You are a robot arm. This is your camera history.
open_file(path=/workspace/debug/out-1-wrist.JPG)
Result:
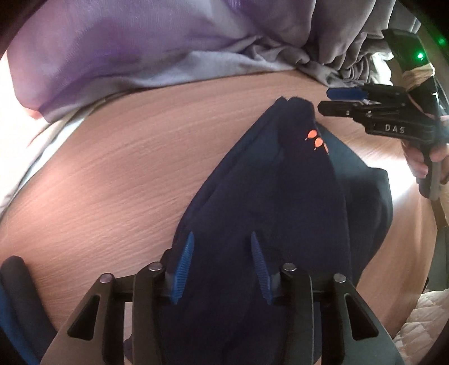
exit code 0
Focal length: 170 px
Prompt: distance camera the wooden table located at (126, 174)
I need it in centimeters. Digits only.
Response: 16.1

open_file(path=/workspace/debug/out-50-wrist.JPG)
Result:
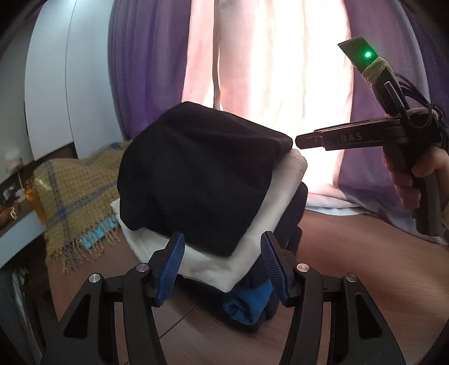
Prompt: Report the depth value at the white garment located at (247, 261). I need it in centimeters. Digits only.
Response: 13.6

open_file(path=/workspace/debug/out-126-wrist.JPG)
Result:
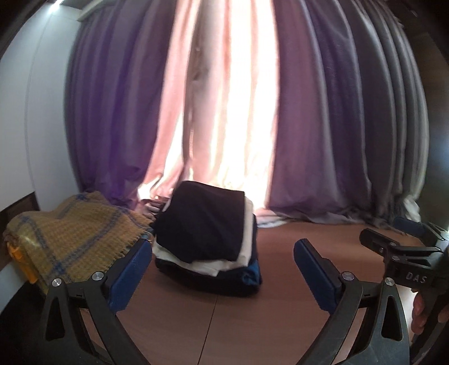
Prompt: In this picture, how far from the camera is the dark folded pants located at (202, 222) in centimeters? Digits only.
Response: 34.1

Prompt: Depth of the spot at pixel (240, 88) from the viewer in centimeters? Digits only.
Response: 46.8

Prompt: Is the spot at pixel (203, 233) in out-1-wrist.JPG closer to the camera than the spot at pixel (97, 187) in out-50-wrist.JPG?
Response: Yes

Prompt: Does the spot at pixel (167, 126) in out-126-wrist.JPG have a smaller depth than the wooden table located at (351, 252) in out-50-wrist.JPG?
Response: No

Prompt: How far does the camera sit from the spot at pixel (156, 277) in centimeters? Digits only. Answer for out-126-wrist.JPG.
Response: 41.8

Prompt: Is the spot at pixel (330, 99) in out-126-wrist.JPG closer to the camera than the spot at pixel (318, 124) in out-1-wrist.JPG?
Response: No

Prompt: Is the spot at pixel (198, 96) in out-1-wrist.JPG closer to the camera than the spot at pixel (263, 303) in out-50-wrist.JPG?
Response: No

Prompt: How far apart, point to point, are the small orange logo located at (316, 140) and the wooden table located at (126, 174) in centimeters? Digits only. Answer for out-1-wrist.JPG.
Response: 21.9

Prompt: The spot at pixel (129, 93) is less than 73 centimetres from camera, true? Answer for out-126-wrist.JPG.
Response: Yes

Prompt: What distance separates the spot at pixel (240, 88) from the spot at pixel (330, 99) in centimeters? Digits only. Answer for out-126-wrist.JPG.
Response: 33.7

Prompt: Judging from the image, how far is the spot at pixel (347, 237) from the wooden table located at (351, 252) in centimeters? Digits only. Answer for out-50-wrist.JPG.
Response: 4.2

